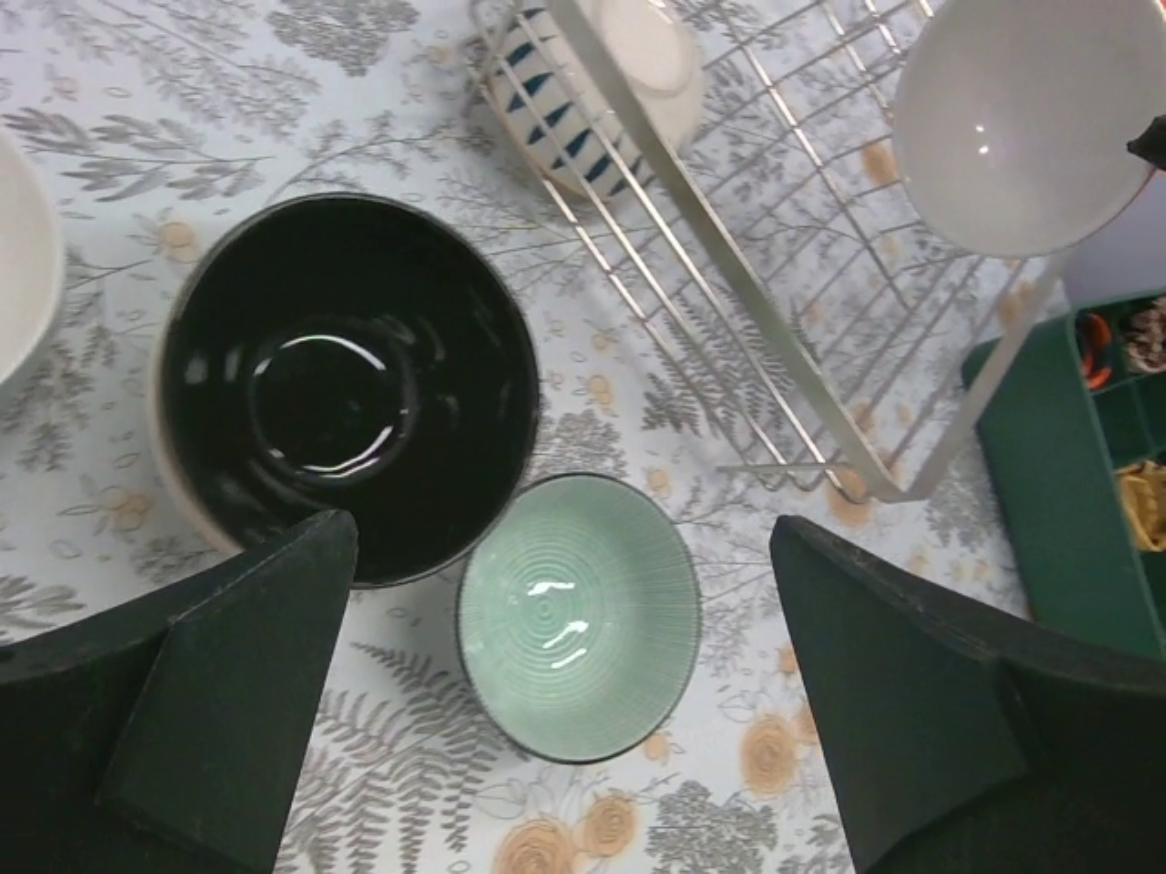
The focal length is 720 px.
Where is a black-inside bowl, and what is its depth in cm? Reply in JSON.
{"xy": [347, 355], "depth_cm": 24.5}
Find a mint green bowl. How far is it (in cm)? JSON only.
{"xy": [580, 592], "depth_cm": 32.9}
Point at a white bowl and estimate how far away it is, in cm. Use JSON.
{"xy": [1022, 101], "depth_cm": 30.6}
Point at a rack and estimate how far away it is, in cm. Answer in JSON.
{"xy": [798, 301], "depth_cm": 46.6}
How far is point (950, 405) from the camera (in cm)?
53.4
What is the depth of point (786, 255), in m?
0.469
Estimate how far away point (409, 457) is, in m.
0.249
